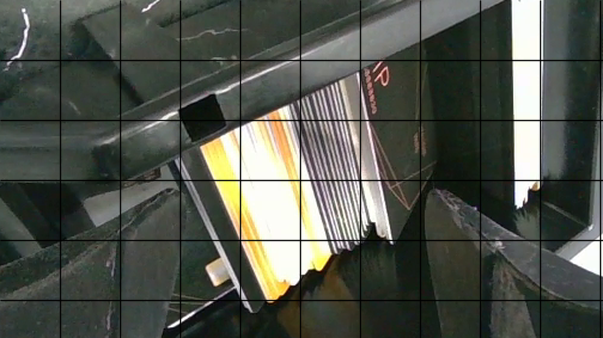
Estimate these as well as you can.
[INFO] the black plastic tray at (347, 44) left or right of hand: Right.
